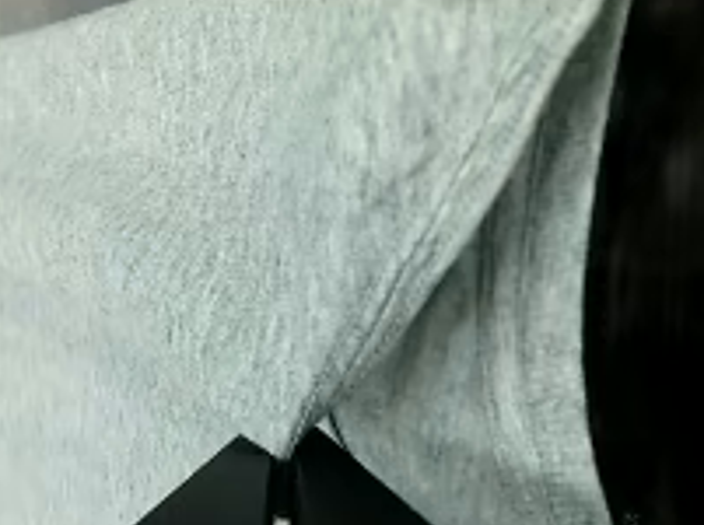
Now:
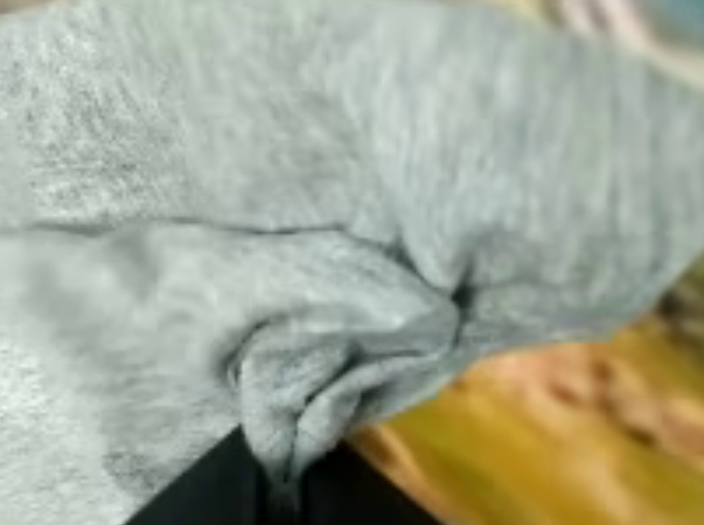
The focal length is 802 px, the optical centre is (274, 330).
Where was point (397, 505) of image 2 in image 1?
on the gripper
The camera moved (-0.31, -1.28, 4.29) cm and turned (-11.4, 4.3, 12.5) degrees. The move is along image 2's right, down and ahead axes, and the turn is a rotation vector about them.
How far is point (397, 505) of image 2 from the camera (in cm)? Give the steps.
Match in image 1: it moves with the camera, so can't triangulate
Depth ≈ 13.9 cm
